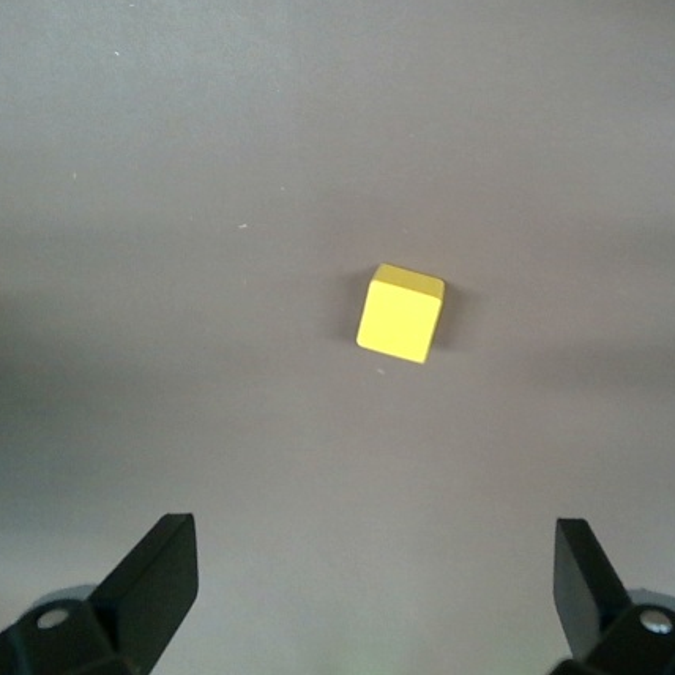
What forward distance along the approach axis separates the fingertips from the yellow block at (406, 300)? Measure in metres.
0.256
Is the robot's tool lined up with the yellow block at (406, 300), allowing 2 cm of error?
no
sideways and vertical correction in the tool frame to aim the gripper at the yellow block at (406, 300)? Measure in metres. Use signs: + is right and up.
0.003, 0.038
